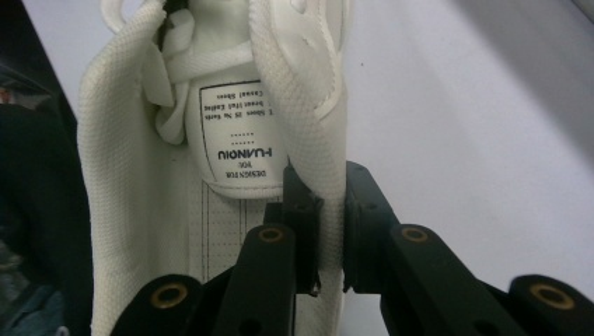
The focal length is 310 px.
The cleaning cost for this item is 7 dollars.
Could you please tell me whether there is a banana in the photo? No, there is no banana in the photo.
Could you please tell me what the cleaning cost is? The cleaning cost is 7 dollars.
the depth at the tongue label located at (x=238, y=140)? 12.1 cm.
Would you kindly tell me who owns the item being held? I'm sorry, but I can't tell who owns it from the photo.
Could you work out the distance between the spot at pixel (x=268, y=136) and the tongue label located at (x=238, y=140)? 1.2 cm.
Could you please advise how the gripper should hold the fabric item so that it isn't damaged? Grip the side edge gently.
